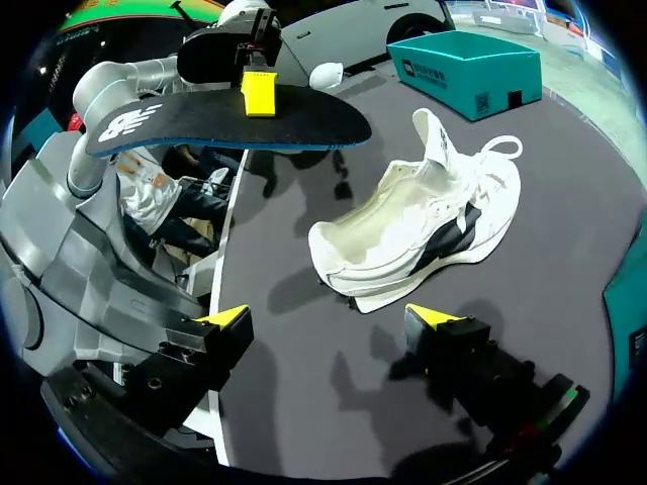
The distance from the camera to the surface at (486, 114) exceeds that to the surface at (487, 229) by 4.7 in.
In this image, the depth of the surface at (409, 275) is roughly 7.9 in.
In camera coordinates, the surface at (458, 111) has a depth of 13.8 in.
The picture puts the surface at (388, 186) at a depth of 8.2 in.
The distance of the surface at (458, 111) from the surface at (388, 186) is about 13.6 in.
